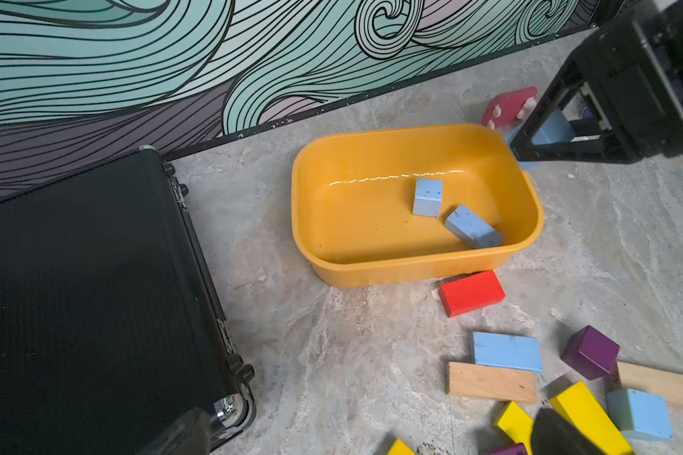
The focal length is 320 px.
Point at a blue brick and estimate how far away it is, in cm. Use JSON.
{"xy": [505, 351], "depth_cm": 29.8}
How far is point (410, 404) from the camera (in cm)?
29.0
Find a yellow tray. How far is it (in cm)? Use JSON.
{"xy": [364, 241], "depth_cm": 37.2}
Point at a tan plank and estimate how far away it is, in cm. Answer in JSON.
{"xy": [476, 381], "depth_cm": 28.6}
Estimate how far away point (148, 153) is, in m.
0.351
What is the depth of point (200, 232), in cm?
38.2
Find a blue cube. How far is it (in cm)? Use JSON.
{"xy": [637, 409], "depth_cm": 26.1}
